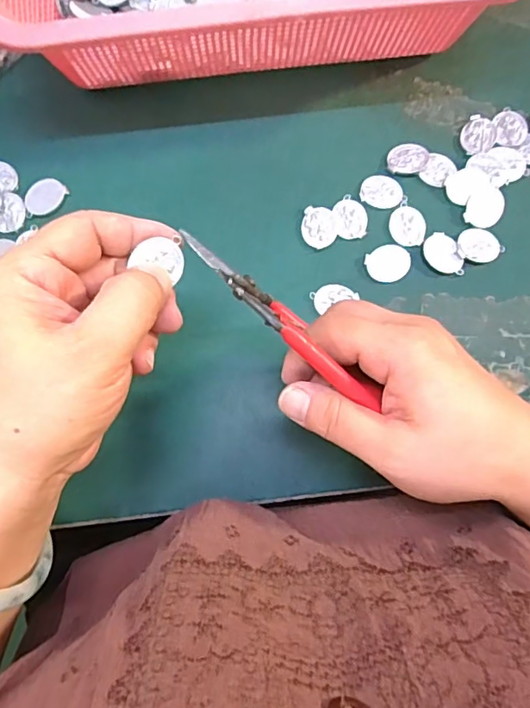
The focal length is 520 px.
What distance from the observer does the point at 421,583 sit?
203 mm

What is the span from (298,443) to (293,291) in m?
0.087

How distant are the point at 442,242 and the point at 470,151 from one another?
64mm

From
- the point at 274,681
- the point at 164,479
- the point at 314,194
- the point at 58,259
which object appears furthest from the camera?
the point at 314,194

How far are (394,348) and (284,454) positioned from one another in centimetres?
10.3

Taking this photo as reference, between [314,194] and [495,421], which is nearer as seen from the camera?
[495,421]

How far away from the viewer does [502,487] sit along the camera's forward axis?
8.23 inches

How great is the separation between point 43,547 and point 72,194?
20.3cm

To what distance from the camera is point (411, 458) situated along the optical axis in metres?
0.207

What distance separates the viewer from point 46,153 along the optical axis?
0.328 m

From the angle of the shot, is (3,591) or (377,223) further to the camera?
(377,223)

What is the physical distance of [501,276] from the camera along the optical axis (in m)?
0.305

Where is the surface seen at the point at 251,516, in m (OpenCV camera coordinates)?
(-0.006, 0.074, 0.244)

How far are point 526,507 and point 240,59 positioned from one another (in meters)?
0.290

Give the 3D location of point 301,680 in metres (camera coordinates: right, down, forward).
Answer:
(0.011, 0.102, 0.167)

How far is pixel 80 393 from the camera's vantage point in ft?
0.594

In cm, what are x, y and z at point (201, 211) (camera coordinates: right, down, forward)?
(-3.9, -8.8, 32.0)

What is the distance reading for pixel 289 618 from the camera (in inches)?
7.53

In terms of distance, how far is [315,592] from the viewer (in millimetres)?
203

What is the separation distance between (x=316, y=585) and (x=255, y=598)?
0.086 ft

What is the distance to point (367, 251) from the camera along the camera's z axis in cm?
30.8

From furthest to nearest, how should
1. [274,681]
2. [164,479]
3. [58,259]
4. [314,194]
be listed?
[314,194]
[164,479]
[58,259]
[274,681]

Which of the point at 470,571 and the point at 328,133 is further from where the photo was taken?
the point at 328,133
